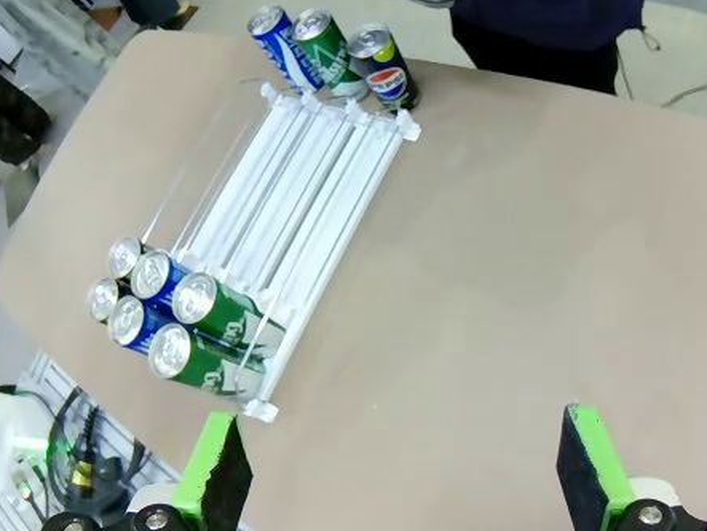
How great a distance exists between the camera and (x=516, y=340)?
0.539 m

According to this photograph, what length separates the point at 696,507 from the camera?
1.355 feet

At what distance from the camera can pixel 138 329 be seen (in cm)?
55.4

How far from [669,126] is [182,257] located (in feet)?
2.004

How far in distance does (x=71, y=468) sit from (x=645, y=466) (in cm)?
87.4

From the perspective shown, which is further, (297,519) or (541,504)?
(297,519)

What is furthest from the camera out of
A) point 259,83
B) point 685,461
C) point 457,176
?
point 259,83

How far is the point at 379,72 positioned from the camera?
628mm

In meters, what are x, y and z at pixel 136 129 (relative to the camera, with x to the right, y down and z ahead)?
(-0.371, -0.224, 0.924)

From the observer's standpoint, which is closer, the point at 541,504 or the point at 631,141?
the point at 541,504

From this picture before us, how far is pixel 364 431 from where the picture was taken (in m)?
0.570

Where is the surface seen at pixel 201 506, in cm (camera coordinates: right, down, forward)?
(-3.0, 4.7, 10.5)

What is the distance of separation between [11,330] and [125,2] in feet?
5.094

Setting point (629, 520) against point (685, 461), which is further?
point (685, 461)

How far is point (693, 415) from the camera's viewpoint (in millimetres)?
442

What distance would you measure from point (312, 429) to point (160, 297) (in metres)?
0.206

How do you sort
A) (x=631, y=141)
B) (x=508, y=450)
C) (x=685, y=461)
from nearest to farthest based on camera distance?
(x=685, y=461), (x=508, y=450), (x=631, y=141)

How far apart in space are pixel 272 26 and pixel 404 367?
0.429 metres

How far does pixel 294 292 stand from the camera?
2.153ft

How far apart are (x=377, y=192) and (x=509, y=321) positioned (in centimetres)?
22.0

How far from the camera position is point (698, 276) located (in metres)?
0.482

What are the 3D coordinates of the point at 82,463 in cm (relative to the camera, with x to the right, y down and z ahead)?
(-46.2, 33.3, 87.3)

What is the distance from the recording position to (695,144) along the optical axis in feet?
1.723
